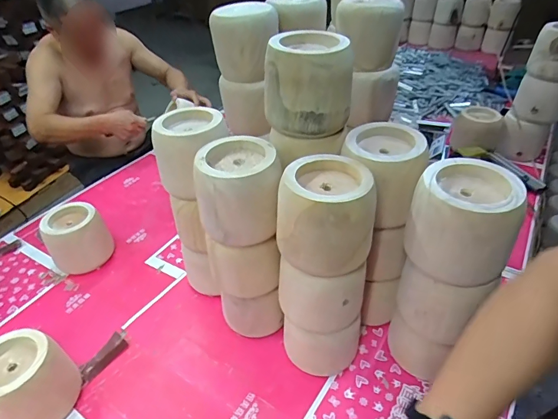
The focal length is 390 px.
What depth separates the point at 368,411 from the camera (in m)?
0.66

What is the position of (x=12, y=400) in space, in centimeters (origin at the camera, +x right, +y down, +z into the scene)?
(-39.9, 28.5, 57.9)

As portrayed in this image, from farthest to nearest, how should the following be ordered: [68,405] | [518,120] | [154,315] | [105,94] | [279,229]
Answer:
[105,94] → [518,120] → [154,315] → [68,405] → [279,229]

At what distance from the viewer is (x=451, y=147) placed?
48.41 inches

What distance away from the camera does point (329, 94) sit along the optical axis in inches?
21.89

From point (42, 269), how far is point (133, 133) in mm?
494

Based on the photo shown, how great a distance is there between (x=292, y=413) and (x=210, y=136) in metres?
0.49

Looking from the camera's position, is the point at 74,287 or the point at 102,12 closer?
the point at 74,287

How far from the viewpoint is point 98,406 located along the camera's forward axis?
2.247 ft

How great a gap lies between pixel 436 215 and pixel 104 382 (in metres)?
0.65

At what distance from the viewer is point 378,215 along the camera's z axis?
2.007 ft

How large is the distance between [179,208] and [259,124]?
28.2 centimetres

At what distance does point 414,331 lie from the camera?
0.63 metres

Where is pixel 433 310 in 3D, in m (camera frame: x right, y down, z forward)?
(0.222, 0.145, 0.557)

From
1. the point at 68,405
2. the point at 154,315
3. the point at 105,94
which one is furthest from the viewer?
the point at 105,94

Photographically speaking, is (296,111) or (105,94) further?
(105,94)

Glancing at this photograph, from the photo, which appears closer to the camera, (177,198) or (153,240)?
(177,198)

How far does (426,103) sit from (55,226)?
1.36 m

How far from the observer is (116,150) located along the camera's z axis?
1488 mm

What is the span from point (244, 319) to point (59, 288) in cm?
47.0

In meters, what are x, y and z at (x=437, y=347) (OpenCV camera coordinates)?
(0.255, 0.222, 0.621)

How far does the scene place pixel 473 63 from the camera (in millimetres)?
1892

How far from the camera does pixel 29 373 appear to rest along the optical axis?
23.74 inches
